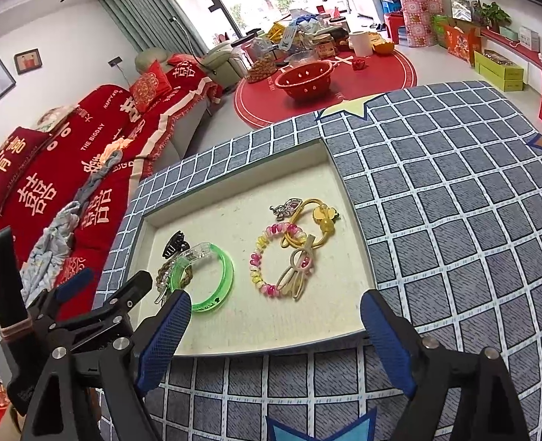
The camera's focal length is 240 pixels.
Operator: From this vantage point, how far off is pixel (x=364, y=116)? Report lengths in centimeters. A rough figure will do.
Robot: 31
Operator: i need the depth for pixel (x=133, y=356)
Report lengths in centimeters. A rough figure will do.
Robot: 7
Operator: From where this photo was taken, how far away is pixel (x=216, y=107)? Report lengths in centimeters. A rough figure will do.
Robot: 215
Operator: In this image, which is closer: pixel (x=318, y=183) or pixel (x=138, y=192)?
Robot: pixel (x=318, y=183)
